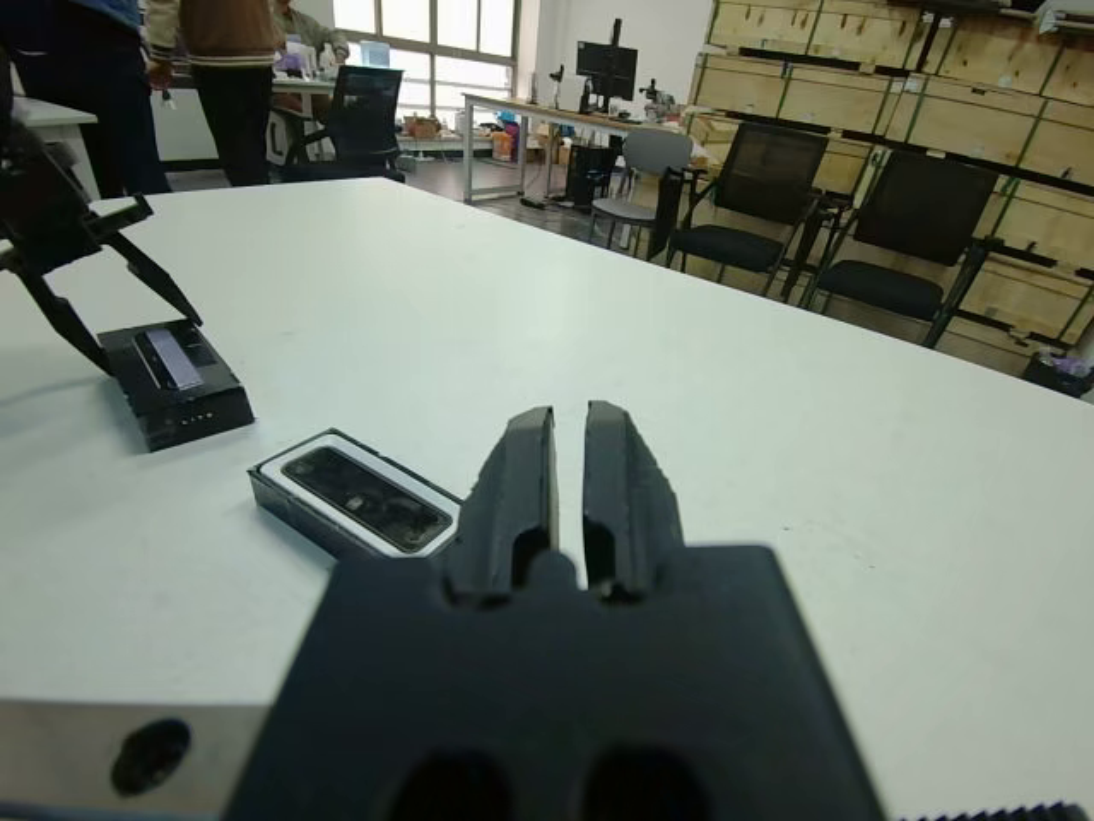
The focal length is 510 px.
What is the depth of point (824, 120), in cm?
220.3
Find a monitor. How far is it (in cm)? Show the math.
Pixel: (594, 55)
Edge pixels: (577, 67), (635, 74)
Span in the image = √((635 − 577)² + (74 − 67)²) = 58 px
True span ≈ 37.3 cm
Depth = focal length × true span / span in the image = 510 × 37.3 / 58 = 328.0 cm
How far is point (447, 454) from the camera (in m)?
0.304
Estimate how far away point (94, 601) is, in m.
0.201
